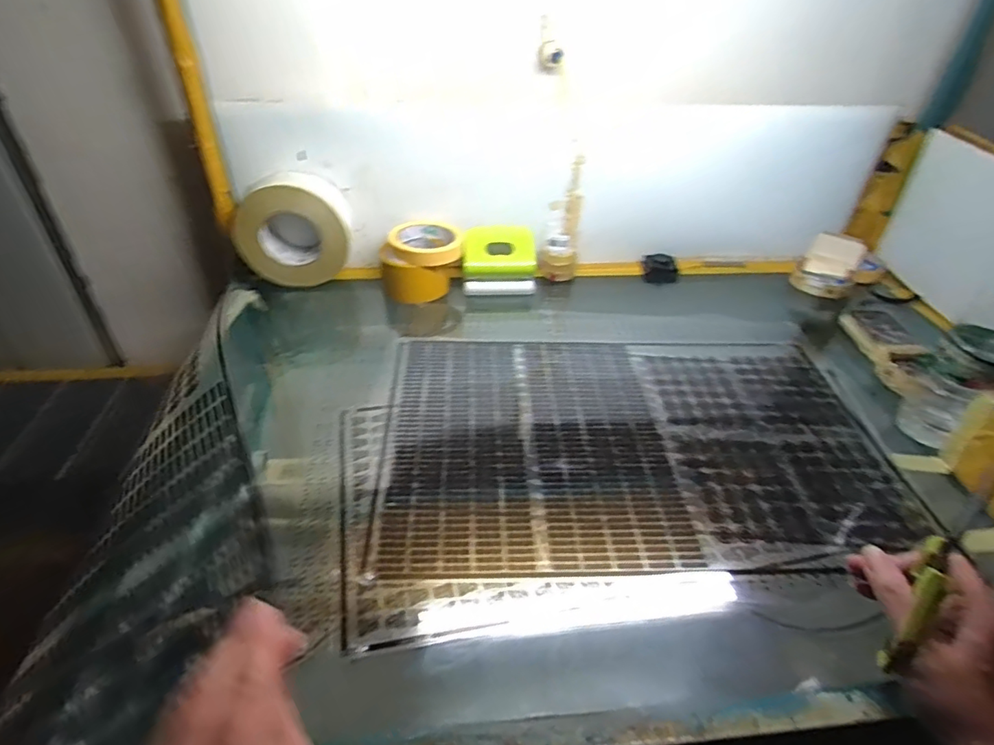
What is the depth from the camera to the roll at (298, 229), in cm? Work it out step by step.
Edges: (229, 229), (352, 229)
True span parallel to the image plane ≈ 16.6 cm
Apparent span = 352 − 229 = 123 px
Focal length ≈ 550 px
Depth = focal length × true span / apparent span = 550 × 16.6 / 123 = 74.2 cm
